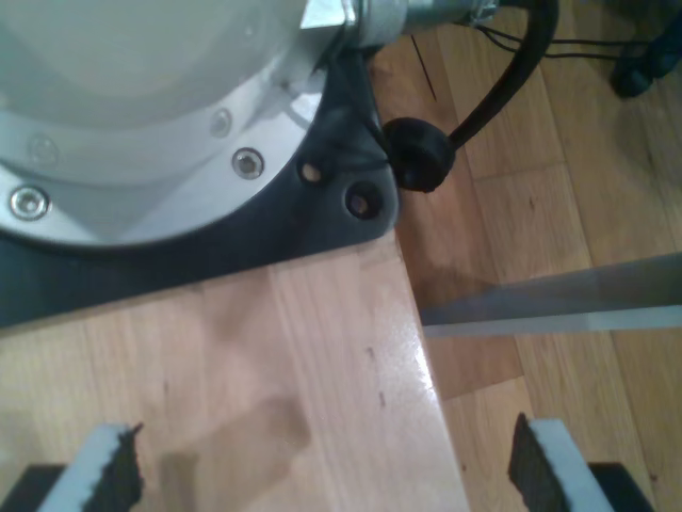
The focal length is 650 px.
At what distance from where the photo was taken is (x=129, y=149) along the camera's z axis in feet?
0.347

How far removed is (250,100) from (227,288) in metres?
0.084

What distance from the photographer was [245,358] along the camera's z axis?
0.595ft

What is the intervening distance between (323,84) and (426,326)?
0.505m

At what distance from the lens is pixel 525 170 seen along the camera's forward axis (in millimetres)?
1086

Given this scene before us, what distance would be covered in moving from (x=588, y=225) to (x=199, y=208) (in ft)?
3.460

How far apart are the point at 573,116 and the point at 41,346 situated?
1107 mm

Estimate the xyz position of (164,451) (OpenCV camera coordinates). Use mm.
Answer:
(-47, 50, 172)

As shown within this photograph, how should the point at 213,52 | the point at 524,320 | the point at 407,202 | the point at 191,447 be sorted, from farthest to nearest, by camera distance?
the point at 407,202 → the point at 524,320 → the point at 191,447 → the point at 213,52

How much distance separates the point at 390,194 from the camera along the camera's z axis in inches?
7.81

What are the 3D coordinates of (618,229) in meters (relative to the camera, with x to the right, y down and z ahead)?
(0.477, -0.054, 1.132)

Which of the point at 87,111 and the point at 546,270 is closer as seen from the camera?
the point at 87,111

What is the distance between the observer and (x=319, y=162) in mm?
182

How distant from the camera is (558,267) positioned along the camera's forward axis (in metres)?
1.083

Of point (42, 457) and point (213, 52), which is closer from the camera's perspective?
point (213, 52)

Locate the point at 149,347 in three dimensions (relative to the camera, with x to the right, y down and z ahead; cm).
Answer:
(-5.1, 2.3, 17.4)

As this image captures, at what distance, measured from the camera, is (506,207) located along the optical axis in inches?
41.97

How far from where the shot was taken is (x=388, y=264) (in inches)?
7.77

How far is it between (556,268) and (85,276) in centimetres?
101.4

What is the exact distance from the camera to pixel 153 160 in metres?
0.113

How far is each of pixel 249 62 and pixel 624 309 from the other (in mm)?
352

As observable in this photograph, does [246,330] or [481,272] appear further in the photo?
[481,272]

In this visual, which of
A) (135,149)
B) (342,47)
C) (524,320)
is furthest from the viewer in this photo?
(524,320)
